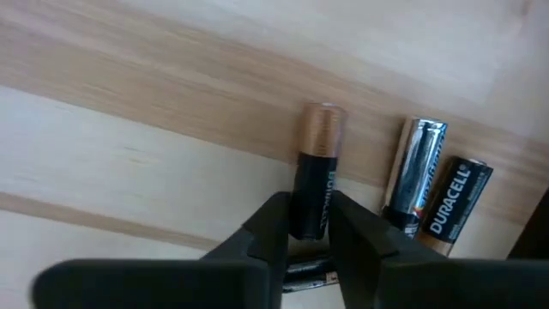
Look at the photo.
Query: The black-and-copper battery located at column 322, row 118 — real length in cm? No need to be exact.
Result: 5
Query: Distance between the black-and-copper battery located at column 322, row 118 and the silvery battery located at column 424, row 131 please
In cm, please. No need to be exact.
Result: 3
